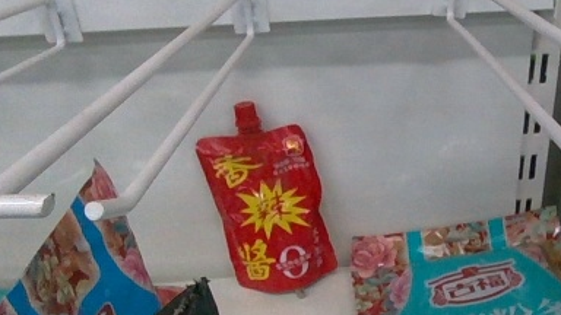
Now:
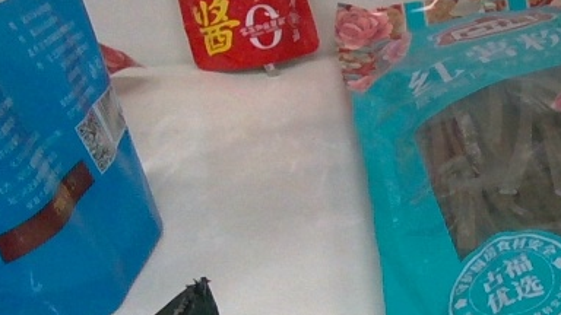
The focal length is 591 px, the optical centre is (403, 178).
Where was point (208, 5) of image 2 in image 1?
[250, 246]
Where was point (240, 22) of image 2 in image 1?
[275, 260]
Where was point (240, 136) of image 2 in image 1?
out of view
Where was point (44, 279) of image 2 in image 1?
out of view
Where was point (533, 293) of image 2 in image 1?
out of view
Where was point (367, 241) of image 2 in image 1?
out of view
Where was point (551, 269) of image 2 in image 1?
out of view
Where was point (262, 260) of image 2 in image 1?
out of view
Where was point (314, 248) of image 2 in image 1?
out of view
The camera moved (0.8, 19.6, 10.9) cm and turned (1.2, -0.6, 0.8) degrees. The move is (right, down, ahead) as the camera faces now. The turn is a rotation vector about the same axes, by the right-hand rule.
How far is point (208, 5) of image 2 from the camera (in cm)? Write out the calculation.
Same point in image 1: (250, 246)
Lens distortion: small
Without the rotation = (250, 246) rotated by (-1.2, 0.6, -0.8) degrees = (257, 260)
Disparity in y = 260 − 5 = 255 px
Pixels from centre = 260 − 178 = 82 px
Depth = (focal length × move down − pixels from centre × move ahead) ÷ disparity = (591 × 19.6 − 82 × 10.9) ÷ 255 = (11583.6 − 893.8) ÷ 255 = 10689.8 ÷ 255 = 41.9 cm
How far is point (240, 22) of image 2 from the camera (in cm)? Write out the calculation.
Same point in image 1: (275, 260)
Lens distortion: small
Without the rotation = (275, 260) rotated by (-1.2, 0.6, -0.8) degrees = (282, 274)
Disparity in y = 274 − 22 = 252 px
Pixels from centre = 274 − 178 = 96 px
Depth = (focal length × move down − pixels from centre × move ahead) ÷ disparity = (591 × 19.6 − 96 × 10.9) ÷ 252 = (11583.6 − 1046.4) ÷ 252 = 10537.2 ÷ 252 = 41.8 cm
